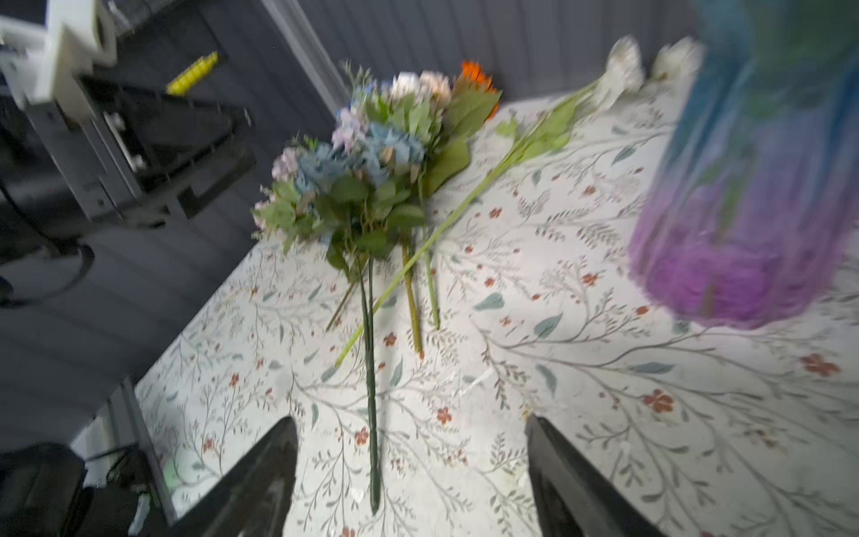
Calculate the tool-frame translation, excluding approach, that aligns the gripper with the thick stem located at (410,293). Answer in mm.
1mm left; 107mm down
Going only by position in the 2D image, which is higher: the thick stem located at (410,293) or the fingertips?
the thick stem located at (410,293)
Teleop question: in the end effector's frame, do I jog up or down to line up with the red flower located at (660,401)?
down
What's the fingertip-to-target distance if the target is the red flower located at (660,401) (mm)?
217mm
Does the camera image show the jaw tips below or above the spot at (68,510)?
above
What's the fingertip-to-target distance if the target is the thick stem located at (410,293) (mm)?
266mm
